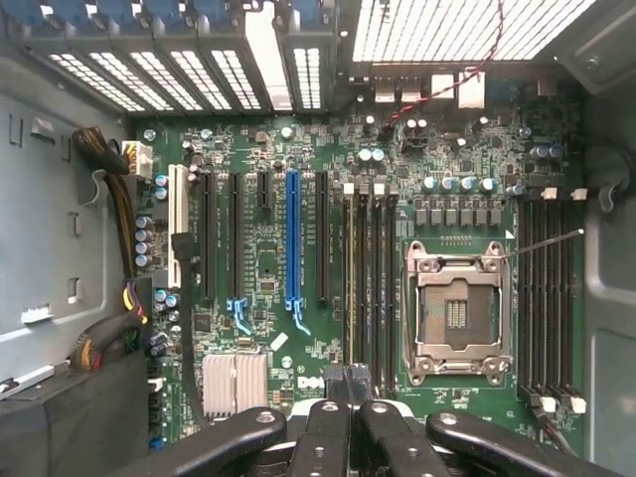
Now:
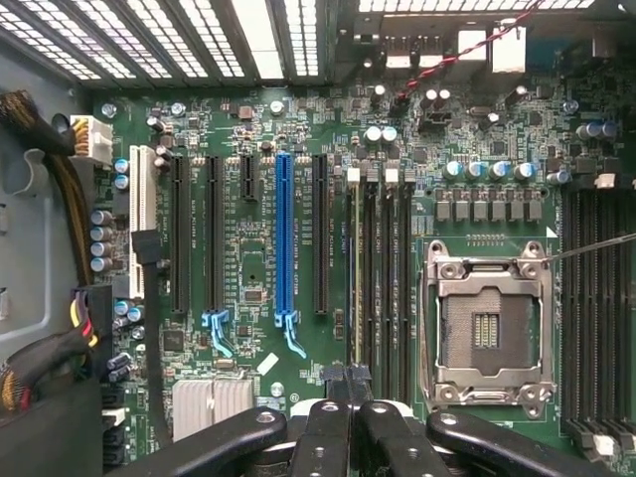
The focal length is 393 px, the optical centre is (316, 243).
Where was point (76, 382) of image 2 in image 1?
[126, 354]
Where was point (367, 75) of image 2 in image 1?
[360, 106]
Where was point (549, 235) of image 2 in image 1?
[507, 236]
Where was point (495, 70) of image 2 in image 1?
[461, 106]
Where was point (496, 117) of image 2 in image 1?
[463, 142]
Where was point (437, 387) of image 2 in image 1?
[416, 359]
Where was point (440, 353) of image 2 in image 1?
[419, 332]
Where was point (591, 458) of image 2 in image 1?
[537, 414]
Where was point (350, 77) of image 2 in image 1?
[346, 107]
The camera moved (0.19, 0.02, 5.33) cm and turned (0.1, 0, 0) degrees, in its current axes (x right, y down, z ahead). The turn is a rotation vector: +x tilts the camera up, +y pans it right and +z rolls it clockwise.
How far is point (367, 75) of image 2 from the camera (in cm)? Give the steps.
In image 1: (360, 106)
Lens distortion: small
Without the rotation = (360, 106) rotated by (-0.1, 0, 0) degrees = (360, 107)
Shift in y = 107 - 75 = 32 px
Pixels from centre = 107 - 243 = -136 px
Depth = (focal length × move down - pixels from centre × move ahead) / shift = (393 × 0.02 - (-136) × 5.33) / 32 = (7.86 - (-724.88)) / 32 = 732.74 / 32 = 22.9 cm
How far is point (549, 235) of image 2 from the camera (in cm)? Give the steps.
In image 1: (507, 236)
Lens distortion: small
Without the rotation = (507, 236) rotated by (-0.1, 0, 0) degrees = (507, 237)
Shift in x = 507 - 549 = -42 px
Pixels from centre = 507 - 316 = 191 px
Depth = (focal length × move right - pixels from centre × move ahead) / shift = (393 × 0.19 - 191 × 5.33) / (-42) = (74.67 - 1018.03) / (-42) = -943.36 / (-42) = 22.5 cm
